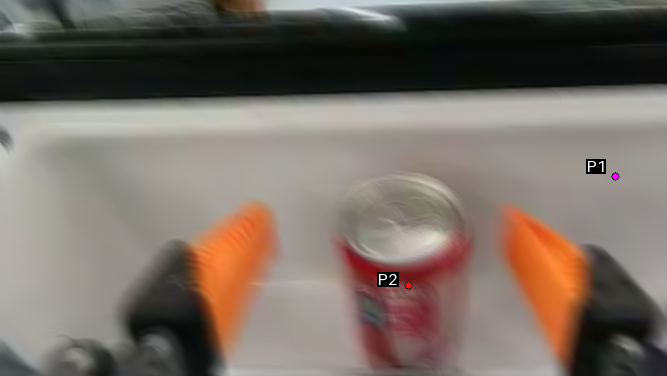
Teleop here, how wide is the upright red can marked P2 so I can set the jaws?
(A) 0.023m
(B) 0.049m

(B) 0.049m

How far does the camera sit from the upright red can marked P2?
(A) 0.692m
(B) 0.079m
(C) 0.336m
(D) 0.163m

(D) 0.163m

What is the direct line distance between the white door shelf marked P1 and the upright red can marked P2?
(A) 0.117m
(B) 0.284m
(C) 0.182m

(A) 0.117m

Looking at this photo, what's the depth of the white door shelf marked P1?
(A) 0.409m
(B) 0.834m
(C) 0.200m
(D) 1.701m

(C) 0.200m

